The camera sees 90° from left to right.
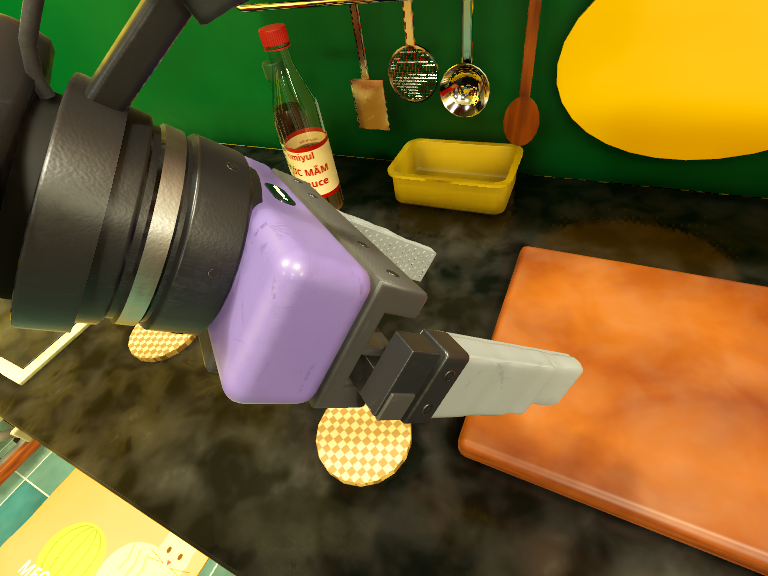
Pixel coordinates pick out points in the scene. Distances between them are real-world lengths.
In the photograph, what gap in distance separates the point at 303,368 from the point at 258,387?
0.041 feet

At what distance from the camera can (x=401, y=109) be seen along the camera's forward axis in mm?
621

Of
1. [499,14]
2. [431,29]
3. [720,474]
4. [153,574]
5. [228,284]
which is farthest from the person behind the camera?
[153,574]

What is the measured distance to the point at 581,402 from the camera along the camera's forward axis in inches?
12.70

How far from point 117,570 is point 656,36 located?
1.618 metres

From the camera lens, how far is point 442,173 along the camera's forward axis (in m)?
0.638

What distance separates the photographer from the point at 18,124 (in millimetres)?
80

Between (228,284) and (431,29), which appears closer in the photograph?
(228,284)

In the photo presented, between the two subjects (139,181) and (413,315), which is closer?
(139,181)

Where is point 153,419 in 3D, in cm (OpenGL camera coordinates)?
(-24.2, -13.8, -40.4)

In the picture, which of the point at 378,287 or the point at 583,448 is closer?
the point at 378,287

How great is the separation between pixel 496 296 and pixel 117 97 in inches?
16.21

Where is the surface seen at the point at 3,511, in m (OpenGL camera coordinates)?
(-1.222, -0.718, -1.233)

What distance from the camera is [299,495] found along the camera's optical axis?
0.332 metres

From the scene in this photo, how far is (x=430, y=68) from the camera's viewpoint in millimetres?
511

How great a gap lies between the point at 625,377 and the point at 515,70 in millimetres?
410

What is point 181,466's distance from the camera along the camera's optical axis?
0.365 meters

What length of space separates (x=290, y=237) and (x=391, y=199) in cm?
53.3

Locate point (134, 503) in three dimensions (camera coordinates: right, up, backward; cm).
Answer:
(-22.6, -19.5, -34.7)

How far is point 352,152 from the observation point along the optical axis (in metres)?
0.725

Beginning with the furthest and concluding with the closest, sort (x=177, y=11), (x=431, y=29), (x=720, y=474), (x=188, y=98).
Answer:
1. (x=188, y=98)
2. (x=431, y=29)
3. (x=720, y=474)
4. (x=177, y=11)

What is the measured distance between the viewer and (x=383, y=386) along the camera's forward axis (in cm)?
10.9

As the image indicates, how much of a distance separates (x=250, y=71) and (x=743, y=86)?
70.8cm
